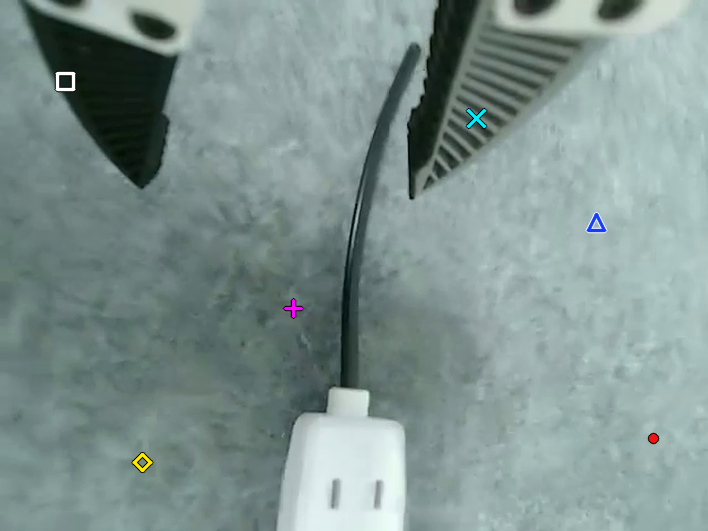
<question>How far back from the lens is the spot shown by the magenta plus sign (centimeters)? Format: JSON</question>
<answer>{"estimate_cm": 15.8}</answer>
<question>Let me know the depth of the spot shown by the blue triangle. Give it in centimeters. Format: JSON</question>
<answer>{"estimate_cm": 22.5}</answer>
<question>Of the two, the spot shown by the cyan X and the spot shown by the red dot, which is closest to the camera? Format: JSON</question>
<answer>{"estimate": "spot shown by the cyan X"}</answer>
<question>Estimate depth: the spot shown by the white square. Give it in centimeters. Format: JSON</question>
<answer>{"estimate_cm": 8.3}</answer>
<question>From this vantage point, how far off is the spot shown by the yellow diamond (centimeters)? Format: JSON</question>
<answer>{"estimate_cm": 13.5}</answer>
